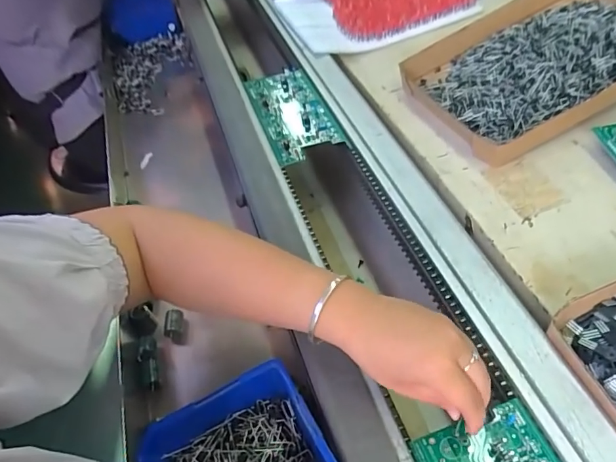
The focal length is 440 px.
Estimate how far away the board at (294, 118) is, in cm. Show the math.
Endpoints: (263, 77), (302, 161)
Physical size ≈ 13.0 cm
Size in pixels = √((302 - 263)² + (161 - 77)²) = 93 px
Depth = focal length × physical size / size in pixels = 440 × 13.0 / 93 = 61.5 cm
